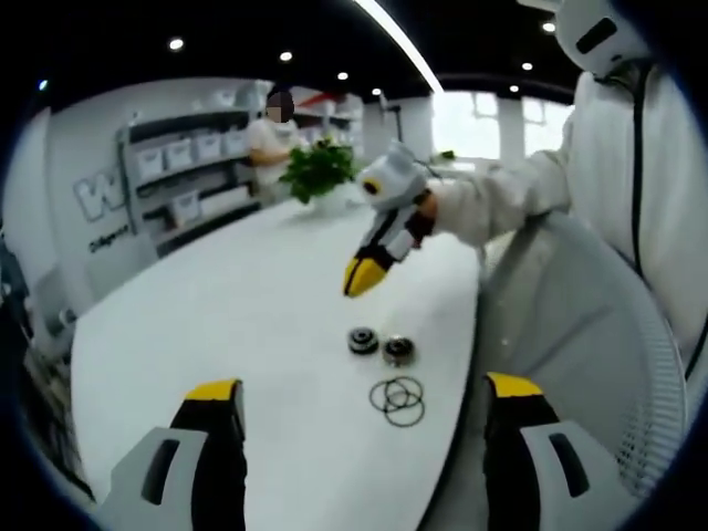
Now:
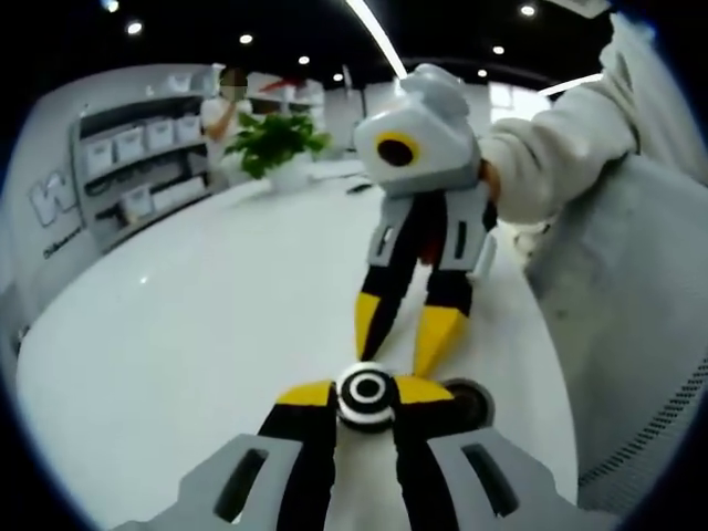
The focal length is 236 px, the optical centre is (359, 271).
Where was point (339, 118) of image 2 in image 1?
[375, 136]
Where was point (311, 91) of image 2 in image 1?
[351, 105]
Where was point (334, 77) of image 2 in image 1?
[373, 92]
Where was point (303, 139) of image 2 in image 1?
[343, 173]
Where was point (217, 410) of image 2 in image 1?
[290, 346]
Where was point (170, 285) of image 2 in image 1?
[249, 285]
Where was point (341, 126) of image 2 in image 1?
[377, 144]
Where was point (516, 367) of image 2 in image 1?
[440, 340]
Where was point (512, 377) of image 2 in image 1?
[436, 344]
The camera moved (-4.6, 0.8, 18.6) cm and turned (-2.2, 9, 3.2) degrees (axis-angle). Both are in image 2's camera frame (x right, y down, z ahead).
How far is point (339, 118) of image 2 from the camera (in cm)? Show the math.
In image 1: (375, 136)
Lens distortion: too large to triangulate
Estimated depth ≈ 404.6 cm
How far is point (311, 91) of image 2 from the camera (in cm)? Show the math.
In image 1: (351, 105)
Lens distortion: too large to triangulate
Estimated depth ≈ 338.4 cm
